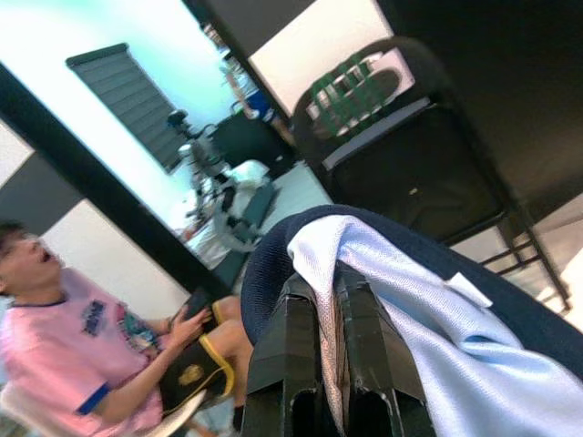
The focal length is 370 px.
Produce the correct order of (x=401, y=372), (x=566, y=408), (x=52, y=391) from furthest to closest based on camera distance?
1. (x=52, y=391)
2. (x=566, y=408)
3. (x=401, y=372)

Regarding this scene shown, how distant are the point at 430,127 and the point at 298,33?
1.318 feet

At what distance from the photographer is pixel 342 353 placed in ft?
0.241

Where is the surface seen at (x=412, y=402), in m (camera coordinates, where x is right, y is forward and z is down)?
(0.020, 0.061, 0.031)

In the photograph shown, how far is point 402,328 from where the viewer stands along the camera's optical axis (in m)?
0.100

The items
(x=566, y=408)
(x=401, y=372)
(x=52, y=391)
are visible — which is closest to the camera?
(x=401, y=372)

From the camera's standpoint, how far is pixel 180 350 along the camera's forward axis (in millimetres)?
1042

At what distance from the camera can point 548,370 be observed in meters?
0.095

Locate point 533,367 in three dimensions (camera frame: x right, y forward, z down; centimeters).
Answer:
(6.2, 9.6, 3.9)

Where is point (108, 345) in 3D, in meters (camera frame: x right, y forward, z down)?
(-0.489, 0.984, 0.342)

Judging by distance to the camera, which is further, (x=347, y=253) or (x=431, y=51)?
(x=431, y=51)

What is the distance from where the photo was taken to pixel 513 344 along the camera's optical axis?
0.102m

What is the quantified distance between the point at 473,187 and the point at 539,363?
36.32 inches

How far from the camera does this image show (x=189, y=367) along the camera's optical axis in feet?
3.330

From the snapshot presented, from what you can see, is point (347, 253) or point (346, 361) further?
point (347, 253)

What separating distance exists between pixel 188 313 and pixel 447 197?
82.9 cm

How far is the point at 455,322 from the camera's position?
10.2 cm

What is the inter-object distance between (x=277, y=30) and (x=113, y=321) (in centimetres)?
90.1

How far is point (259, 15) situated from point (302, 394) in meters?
1.000

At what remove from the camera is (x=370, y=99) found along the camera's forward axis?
3.004 feet

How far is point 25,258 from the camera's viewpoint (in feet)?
3.025

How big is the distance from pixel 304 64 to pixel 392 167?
0.347m

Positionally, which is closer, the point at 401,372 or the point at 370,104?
the point at 401,372
